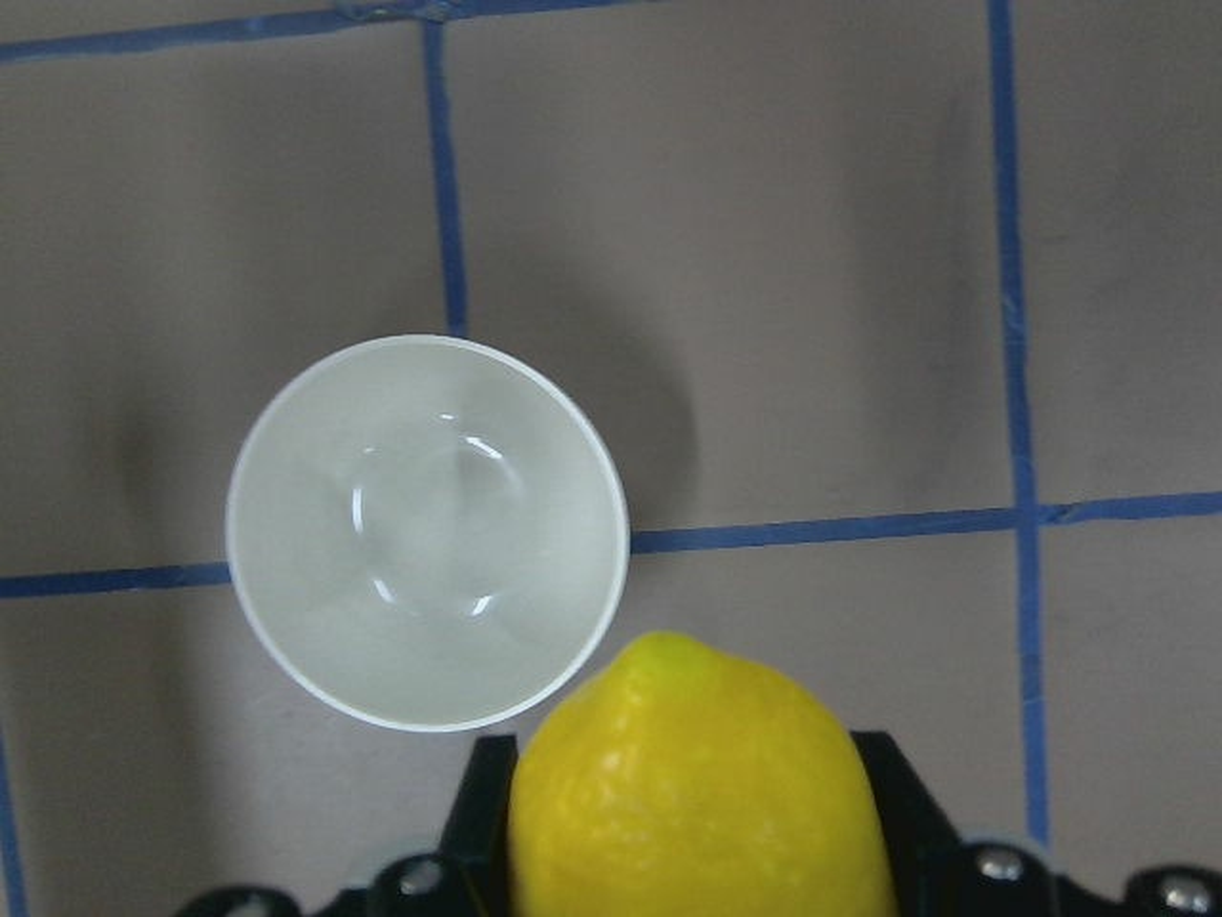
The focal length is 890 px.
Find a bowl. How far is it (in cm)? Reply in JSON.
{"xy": [426, 514], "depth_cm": 40.2}
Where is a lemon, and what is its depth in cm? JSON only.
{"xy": [690, 784], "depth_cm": 13.3}
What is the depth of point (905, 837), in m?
0.123
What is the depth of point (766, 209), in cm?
38.8
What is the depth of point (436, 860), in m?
0.114
